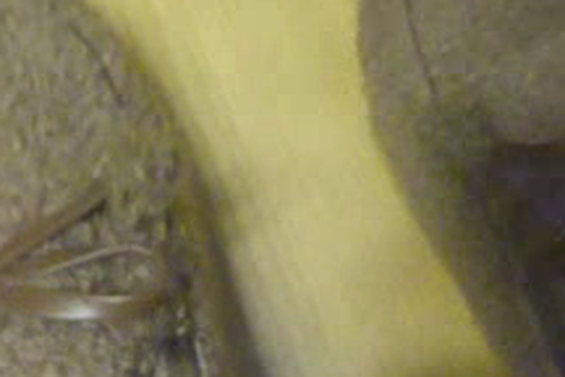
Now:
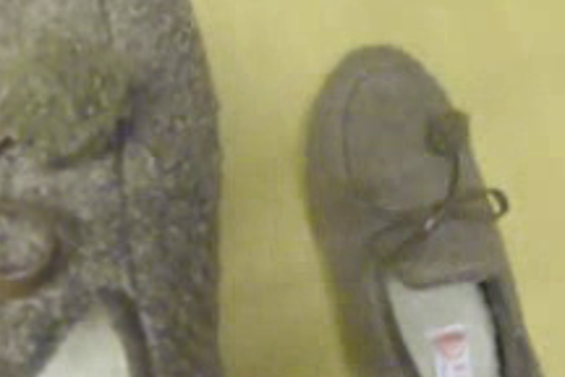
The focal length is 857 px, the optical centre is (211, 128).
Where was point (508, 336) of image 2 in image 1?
out of view
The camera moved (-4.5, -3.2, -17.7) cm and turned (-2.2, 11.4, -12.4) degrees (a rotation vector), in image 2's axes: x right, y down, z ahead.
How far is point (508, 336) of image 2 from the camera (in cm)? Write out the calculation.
Same point in image 1: out of view, so can't triangulate
Estimated depth ≈ 35.0 cm
